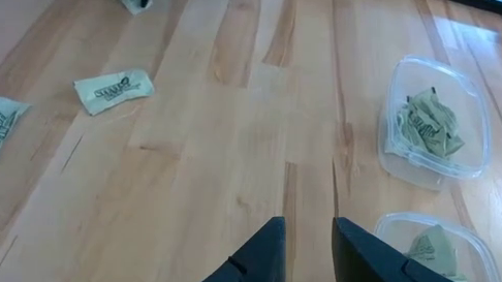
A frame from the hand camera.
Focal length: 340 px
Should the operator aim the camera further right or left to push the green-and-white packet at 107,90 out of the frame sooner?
Right
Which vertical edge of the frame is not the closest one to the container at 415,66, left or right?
Left
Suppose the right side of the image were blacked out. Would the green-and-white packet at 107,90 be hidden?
No
